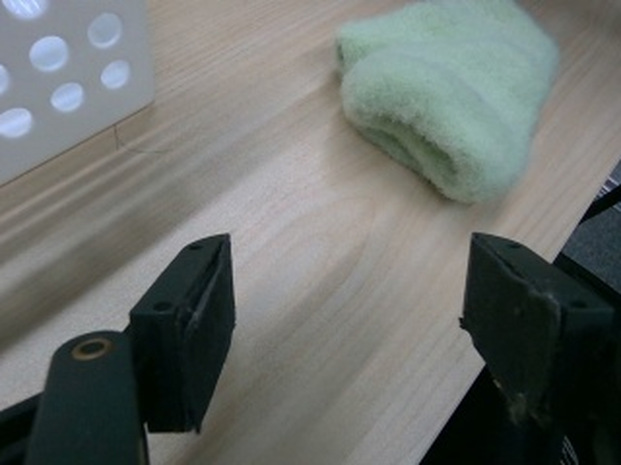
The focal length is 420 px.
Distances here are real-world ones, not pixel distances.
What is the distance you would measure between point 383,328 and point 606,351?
69 mm

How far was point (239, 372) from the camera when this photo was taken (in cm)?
11.5

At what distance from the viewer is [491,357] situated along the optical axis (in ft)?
0.272

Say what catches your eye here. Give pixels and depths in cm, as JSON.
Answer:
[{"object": "plain light-green sock", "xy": [451, 88], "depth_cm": 13.8}]

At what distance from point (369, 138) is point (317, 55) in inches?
1.84

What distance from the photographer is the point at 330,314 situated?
0.417ft

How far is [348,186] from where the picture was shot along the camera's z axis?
0.489ft

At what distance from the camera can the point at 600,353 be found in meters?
0.064

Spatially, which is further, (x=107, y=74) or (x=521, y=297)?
(x=107, y=74)

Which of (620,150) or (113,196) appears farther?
(620,150)

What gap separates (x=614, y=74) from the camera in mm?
212

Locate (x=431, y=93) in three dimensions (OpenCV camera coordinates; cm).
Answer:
(3.9, -4.5, 13.6)

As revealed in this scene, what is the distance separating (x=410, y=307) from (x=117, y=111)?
0.113 meters

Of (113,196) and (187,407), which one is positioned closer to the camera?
(187,407)

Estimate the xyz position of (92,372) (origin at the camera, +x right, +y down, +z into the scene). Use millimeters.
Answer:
(-30, 20, 59)

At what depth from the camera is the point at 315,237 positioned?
0.137 metres

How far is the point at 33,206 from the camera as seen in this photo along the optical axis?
4.88 inches

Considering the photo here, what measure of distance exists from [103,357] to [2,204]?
8.8 cm
